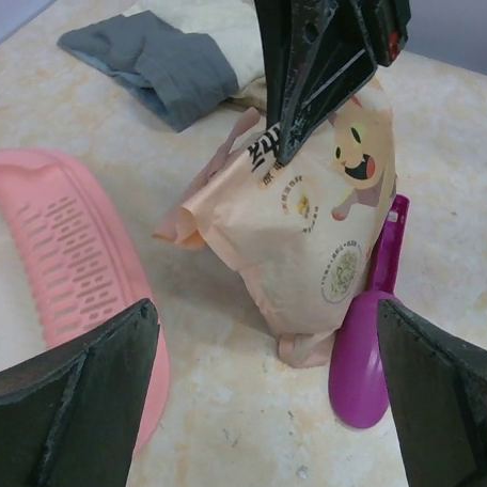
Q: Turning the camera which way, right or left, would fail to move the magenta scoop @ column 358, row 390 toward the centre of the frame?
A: Left
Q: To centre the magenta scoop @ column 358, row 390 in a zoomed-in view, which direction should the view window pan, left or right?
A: Right
